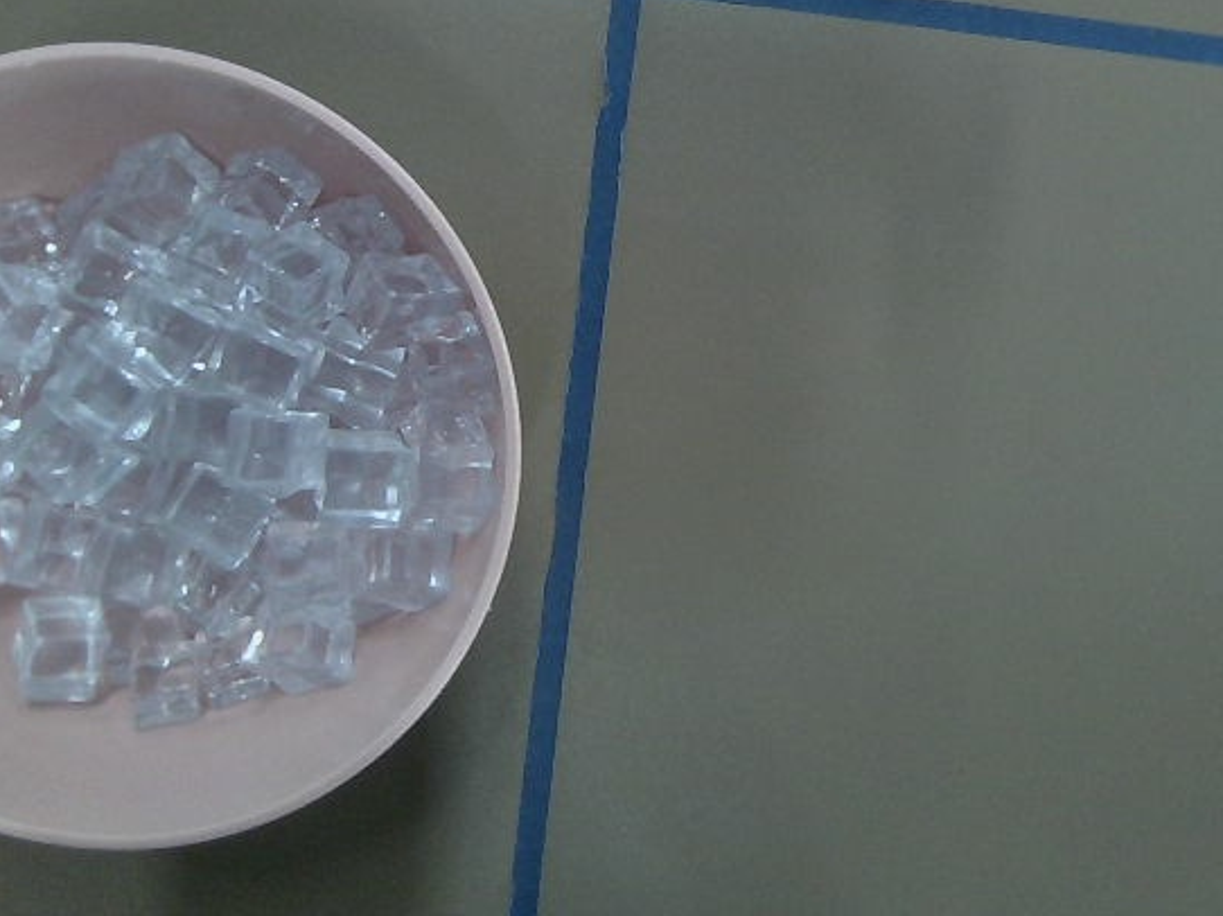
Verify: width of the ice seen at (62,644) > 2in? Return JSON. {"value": false}
